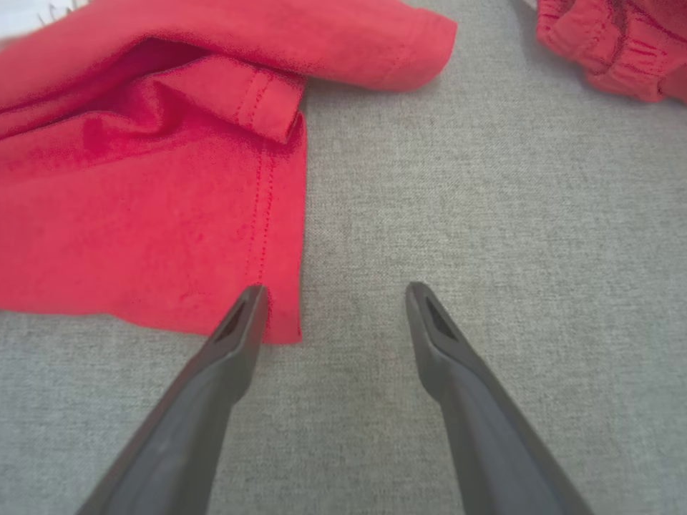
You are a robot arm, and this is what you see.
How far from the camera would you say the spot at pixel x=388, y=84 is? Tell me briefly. That's 14.6 cm.
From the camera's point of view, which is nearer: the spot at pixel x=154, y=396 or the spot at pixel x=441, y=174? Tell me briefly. The spot at pixel x=154, y=396.
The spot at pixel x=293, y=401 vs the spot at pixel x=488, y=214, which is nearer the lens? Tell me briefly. Closer: the spot at pixel x=293, y=401
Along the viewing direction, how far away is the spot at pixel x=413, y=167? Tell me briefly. About 14.3 cm.
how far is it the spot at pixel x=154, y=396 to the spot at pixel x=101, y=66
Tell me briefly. Just about 11.1 cm.
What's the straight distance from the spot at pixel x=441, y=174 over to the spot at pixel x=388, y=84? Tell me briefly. Around 4.3 cm, point to point.
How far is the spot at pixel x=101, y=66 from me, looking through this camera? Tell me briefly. It's about 11.9 cm away.
